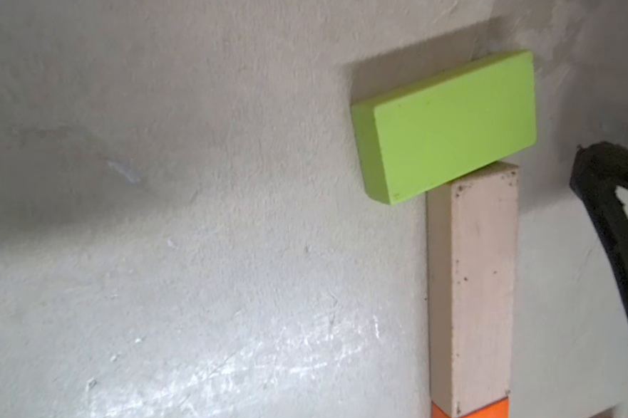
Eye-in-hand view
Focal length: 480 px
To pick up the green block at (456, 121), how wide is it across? That'd be about 3.0 centimeters.
